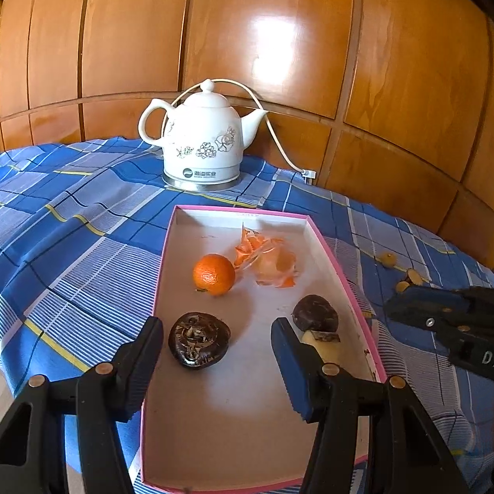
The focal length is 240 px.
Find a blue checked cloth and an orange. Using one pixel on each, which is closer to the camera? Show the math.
Blue checked cloth: pixel (49, 240), depth ~ 24.8 cm
Orange: pixel (214, 272), depth ~ 21.2 cm
Compare the depths: 21.2 < 24.8
Answer: orange
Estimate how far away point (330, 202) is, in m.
0.444
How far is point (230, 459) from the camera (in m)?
0.122
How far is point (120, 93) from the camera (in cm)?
52.9
